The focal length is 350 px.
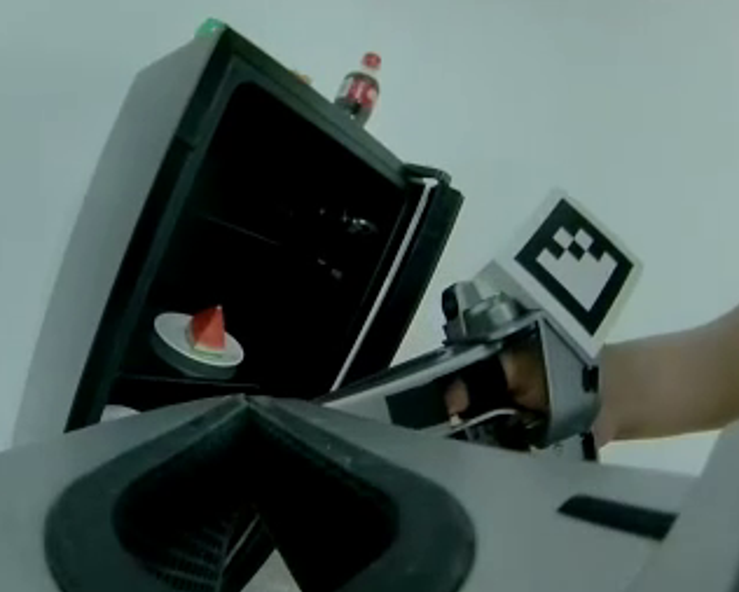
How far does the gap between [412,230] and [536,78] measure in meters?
0.66

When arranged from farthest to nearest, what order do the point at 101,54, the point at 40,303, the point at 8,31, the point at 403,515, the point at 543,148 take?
the point at 543,148
the point at 40,303
the point at 101,54
the point at 8,31
the point at 403,515

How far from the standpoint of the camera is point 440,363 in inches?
6.65

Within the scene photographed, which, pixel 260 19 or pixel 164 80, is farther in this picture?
pixel 260 19

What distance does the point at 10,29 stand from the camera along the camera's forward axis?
9.09 inches

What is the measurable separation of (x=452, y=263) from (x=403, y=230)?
38.0cm

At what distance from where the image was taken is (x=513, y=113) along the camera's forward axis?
838 millimetres

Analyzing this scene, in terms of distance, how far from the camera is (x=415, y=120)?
895 millimetres

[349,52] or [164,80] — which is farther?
[349,52]

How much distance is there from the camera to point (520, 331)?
6.44 inches

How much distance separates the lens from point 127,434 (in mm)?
74

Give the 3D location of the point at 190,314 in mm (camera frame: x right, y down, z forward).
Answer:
(-297, 40, 550)

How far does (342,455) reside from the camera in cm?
8.2

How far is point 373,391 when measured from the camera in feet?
0.55

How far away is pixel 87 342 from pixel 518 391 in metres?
0.34

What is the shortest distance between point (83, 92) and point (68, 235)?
0.26 metres

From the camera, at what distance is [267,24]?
62.8 cm

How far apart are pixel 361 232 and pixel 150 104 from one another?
13.28 inches

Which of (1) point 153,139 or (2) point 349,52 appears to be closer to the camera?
(1) point 153,139

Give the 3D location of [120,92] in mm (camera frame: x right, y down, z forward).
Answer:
(-403, -345, 427)

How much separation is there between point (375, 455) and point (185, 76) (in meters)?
0.34

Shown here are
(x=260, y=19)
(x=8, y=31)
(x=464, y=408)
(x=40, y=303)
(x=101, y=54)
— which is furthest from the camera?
(x=260, y=19)

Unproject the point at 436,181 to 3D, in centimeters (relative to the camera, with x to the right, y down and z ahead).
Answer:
(10.0, -15.9, 50.5)
